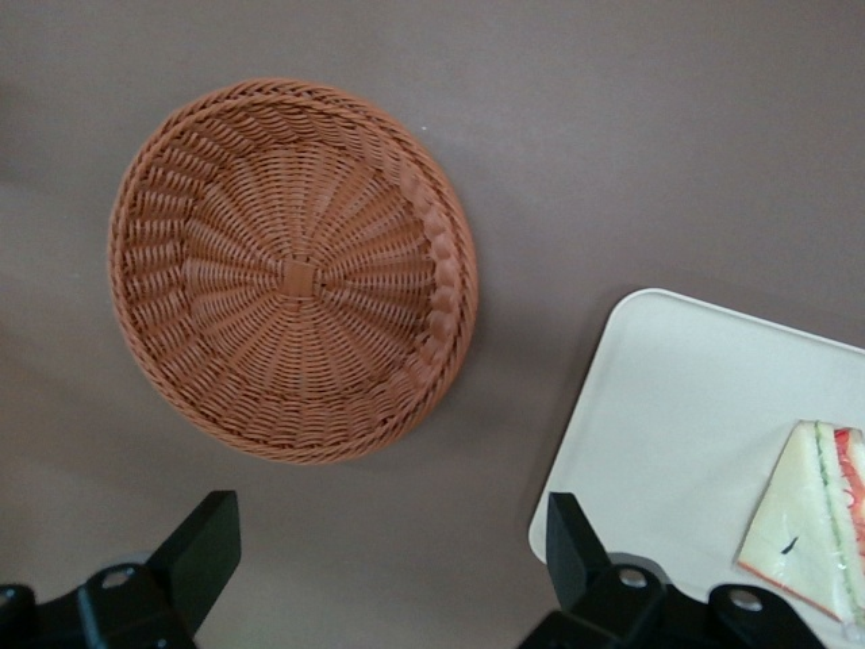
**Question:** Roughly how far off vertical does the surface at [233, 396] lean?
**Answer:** 36 degrees

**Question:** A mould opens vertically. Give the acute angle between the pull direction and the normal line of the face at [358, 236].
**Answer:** 2 degrees

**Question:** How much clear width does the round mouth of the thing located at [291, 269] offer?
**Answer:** 10.8 inches

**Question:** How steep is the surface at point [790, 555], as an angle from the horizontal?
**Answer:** 41 degrees

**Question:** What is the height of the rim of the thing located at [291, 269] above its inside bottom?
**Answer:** 1.8 inches

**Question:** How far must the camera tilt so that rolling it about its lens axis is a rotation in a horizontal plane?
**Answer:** 14 degrees

